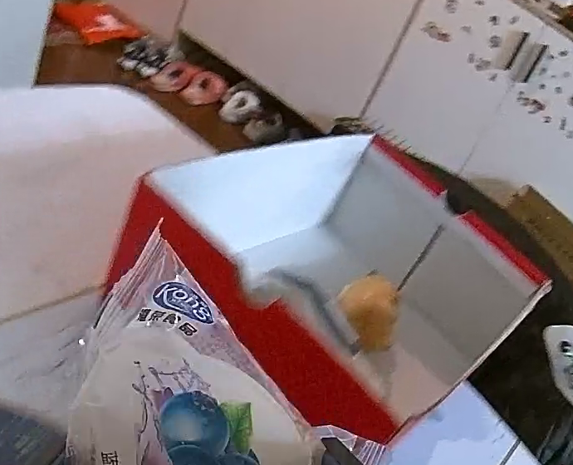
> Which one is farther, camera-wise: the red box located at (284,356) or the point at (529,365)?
the point at (529,365)
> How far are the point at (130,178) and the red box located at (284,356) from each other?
0.291 m
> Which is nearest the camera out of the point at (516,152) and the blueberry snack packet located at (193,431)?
the blueberry snack packet located at (193,431)
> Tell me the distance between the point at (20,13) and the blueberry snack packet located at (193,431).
1.329 m
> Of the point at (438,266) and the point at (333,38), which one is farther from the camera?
the point at (333,38)
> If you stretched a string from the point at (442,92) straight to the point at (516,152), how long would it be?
0.315 m
